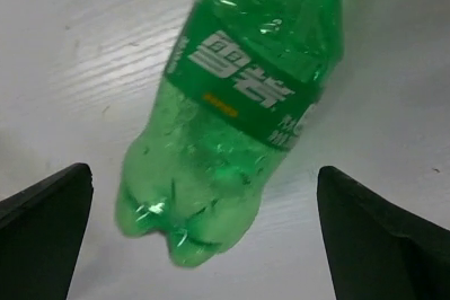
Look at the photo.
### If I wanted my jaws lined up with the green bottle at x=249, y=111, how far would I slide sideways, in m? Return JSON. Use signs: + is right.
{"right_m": 0.016}

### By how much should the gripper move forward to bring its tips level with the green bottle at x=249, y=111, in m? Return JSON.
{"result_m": 0.021}

